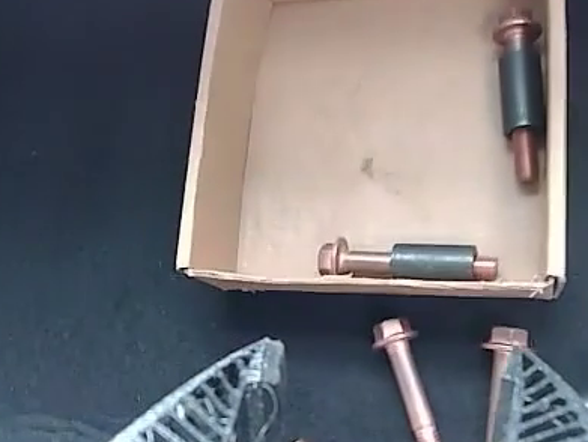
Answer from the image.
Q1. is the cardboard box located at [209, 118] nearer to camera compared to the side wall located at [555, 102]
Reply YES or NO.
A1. NO

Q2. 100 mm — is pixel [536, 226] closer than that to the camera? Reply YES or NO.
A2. NO

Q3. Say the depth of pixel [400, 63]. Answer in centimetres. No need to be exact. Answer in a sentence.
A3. The estimated depth of pixel [400, 63] from the camera is 33 cm.

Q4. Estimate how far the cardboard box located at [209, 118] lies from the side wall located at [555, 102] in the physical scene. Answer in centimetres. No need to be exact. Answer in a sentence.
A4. The Euclidean distance from the side wall located at [555, 102] to the cardboard box located at [209, 118] measures 14 cm.

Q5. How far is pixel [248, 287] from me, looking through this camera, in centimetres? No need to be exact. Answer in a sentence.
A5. Looking through the camera, pixel [248, 287] is about 31 cm away.

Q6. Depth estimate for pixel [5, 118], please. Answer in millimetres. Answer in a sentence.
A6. The camera is separated from pixel [5, 118] by 419 mm.

